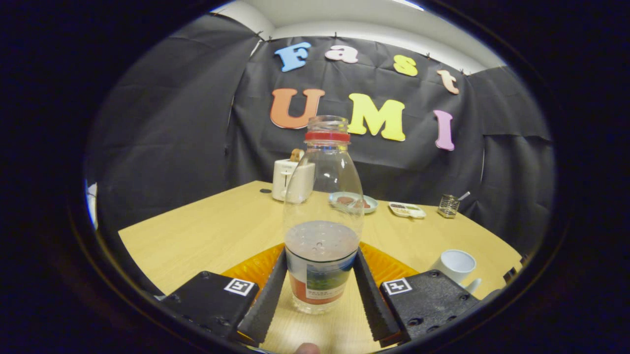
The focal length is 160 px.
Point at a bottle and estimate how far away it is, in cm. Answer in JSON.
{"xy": [322, 227], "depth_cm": 9.9}
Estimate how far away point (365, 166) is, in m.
0.827
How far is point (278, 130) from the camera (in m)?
0.845
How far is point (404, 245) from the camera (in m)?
0.360
